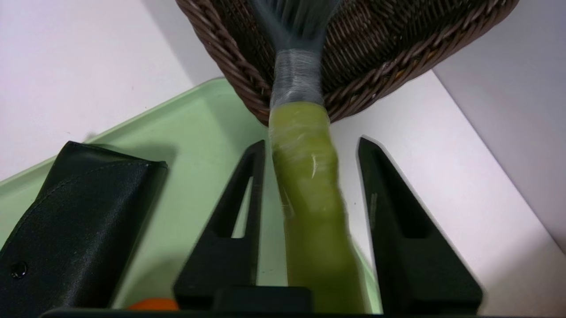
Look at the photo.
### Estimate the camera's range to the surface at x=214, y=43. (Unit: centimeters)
~15.7 cm

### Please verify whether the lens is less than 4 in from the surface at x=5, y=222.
no

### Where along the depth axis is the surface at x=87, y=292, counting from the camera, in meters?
~0.171 m

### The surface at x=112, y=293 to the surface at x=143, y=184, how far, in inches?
~3.0 in

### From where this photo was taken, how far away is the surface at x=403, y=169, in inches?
~10.3 in

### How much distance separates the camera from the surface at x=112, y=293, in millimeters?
~188 mm

